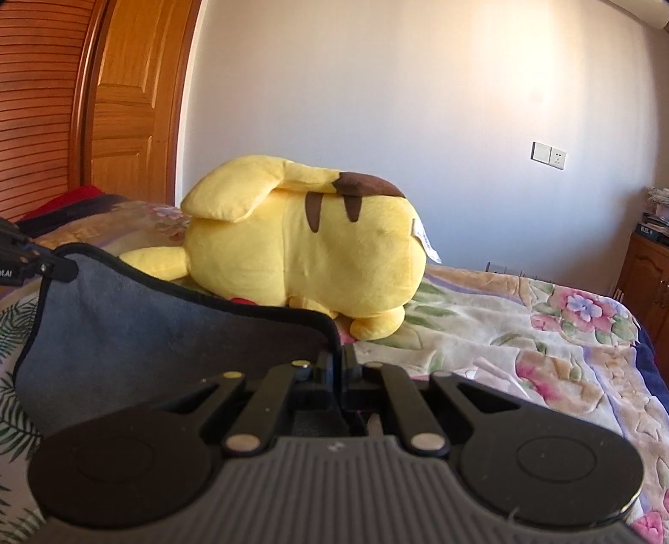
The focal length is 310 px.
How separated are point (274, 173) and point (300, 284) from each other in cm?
16.4

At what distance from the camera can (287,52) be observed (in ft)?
4.137

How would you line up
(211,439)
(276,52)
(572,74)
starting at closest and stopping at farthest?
(211,439)
(572,74)
(276,52)

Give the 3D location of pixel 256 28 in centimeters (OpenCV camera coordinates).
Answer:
(-41.0, -126.8, 124.4)

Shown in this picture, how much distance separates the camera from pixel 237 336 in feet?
0.539

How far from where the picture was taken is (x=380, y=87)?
1215mm

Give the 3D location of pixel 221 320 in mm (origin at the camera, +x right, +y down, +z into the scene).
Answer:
(-64, 27, 169)

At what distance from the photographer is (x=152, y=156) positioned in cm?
140.7

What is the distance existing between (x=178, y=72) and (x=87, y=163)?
43.29 inches

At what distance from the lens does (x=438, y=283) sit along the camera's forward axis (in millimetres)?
608

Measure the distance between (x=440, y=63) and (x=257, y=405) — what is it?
58.19 inches

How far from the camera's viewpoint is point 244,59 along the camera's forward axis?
132.1 cm

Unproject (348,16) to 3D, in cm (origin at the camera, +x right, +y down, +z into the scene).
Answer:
(6.1, -120.1, 112.4)

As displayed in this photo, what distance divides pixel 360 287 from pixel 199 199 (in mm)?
254

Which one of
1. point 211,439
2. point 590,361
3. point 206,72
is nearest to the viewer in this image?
point 211,439

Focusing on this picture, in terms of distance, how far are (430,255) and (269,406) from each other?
39.2 centimetres

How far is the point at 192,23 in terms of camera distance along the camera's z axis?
1.241 m

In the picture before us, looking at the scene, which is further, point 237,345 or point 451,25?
point 451,25

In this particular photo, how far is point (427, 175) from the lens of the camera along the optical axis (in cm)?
129.1

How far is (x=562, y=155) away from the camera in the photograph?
1.057 metres

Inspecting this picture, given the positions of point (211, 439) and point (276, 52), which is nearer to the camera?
point (211, 439)

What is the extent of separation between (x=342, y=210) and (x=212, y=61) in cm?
159.3

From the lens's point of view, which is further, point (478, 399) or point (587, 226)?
point (587, 226)
